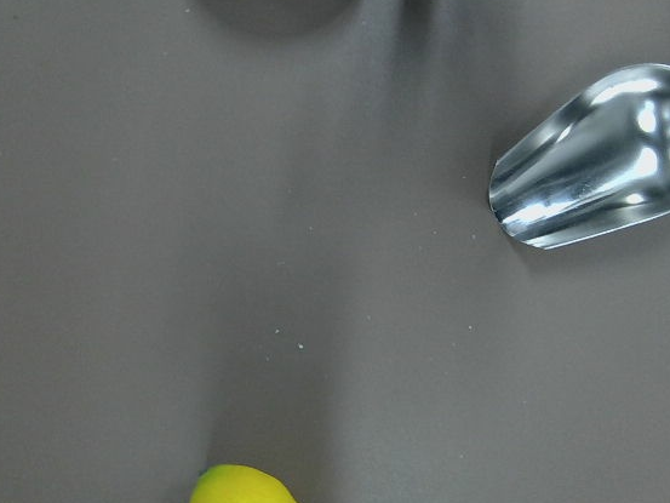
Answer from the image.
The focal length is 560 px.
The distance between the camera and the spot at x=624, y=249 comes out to 0.382 metres.
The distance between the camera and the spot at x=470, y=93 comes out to 0.396 metres.
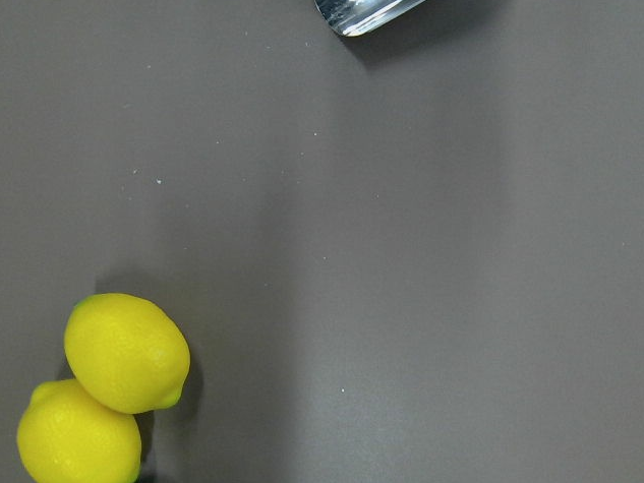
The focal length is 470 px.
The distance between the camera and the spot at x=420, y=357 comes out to 0.330 metres.
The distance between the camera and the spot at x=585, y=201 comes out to 0.316 metres.
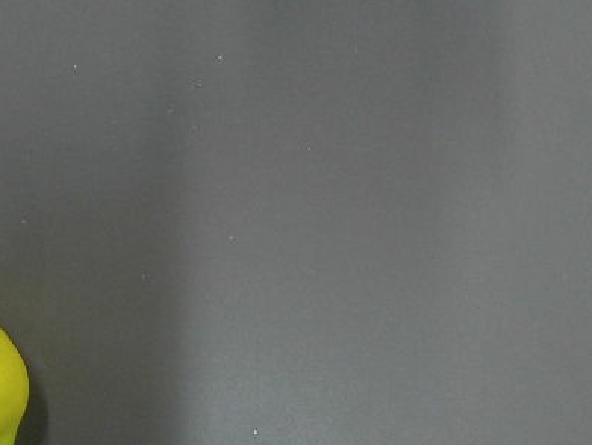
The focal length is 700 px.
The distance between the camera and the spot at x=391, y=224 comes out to 0.338 metres.
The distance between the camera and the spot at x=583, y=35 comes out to 0.330 metres.
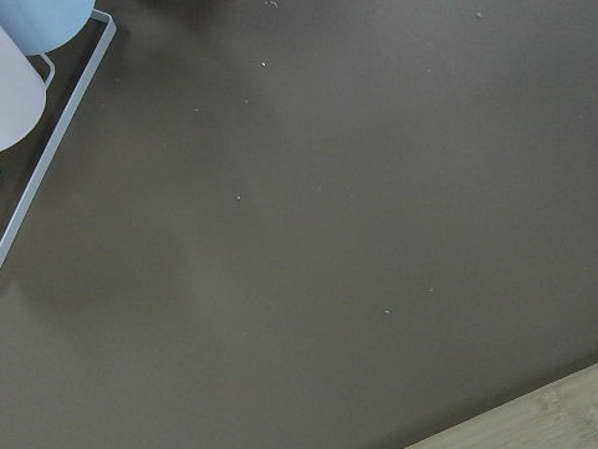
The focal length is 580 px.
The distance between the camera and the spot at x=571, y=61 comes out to 0.472 metres.
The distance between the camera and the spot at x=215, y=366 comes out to 0.402 metres.
